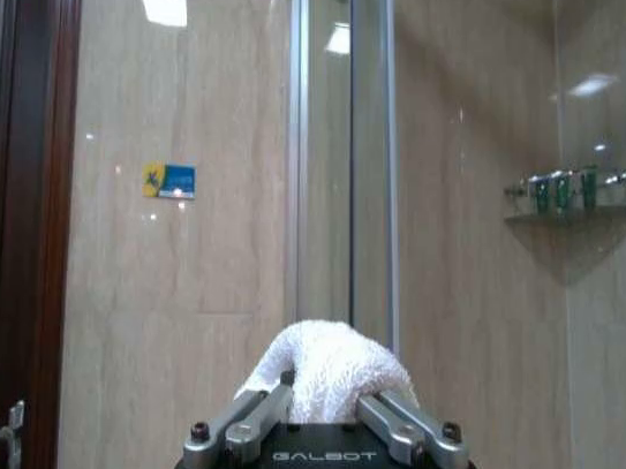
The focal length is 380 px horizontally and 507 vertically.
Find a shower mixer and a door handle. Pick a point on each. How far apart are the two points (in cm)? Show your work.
Shower mixer: pixel (396, 468), depth: about 12.4 cm
Door handle: pixel (6, 433), depth: about 88.5 cm
Gap in the image plane: about 76.4 cm
Depth gap = 88.5 - 12.4 = 76.1 cm
Straight-line distance = sqrt(gap in the image plane^2 + depth gap^2) = sqrt(76.4^2 + 76.1^2) = 107.8 cm
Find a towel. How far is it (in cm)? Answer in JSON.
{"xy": [339, 367], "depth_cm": 16.9}
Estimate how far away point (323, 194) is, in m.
0.97
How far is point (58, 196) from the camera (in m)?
0.85
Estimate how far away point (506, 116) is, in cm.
114.1
